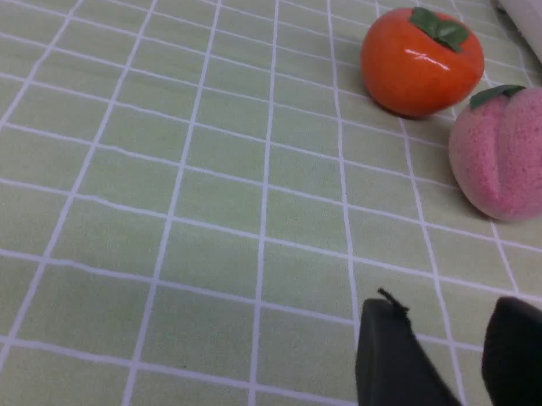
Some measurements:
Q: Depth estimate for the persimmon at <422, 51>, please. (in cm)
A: About 33.7 cm.
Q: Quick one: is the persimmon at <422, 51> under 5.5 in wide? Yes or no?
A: Yes.
